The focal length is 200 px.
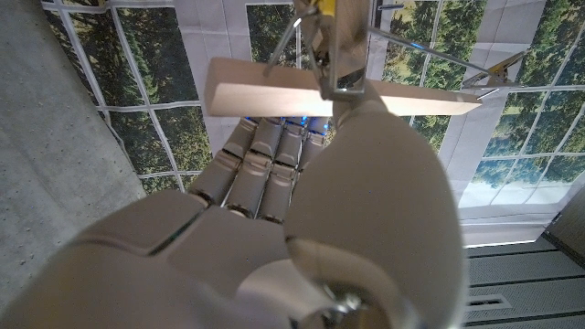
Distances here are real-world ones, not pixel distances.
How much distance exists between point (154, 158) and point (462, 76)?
907mm

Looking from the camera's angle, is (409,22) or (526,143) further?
(526,143)

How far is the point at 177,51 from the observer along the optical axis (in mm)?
483

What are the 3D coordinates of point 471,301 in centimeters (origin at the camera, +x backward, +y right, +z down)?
(-128.1, 110.3, 75.4)

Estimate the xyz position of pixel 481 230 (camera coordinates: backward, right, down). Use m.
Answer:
(-0.848, 0.772, 0.228)

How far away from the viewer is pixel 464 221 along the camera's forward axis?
0.82m

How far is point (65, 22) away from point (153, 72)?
18.1 cm

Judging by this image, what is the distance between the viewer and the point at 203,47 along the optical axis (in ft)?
1.59

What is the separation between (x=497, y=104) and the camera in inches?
23.44

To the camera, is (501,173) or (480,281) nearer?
(501,173)

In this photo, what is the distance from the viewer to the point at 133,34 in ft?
1.50

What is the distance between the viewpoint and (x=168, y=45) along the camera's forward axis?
47.4cm

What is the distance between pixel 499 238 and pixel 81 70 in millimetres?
1529

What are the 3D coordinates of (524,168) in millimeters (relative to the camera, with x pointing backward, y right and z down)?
(-703, 789, -10)

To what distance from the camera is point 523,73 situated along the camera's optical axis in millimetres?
562

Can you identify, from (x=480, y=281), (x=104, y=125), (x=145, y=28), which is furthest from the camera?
(x=480, y=281)

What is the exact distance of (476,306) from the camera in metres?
1.26

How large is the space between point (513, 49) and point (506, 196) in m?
0.49

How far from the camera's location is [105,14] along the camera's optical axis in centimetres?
44.7

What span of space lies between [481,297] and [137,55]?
2.01 metres

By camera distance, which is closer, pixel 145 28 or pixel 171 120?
pixel 145 28

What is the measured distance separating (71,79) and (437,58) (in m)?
0.93

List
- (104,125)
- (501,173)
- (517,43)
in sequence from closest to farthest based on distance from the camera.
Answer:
(517,43) → (104,125) → (501,173)
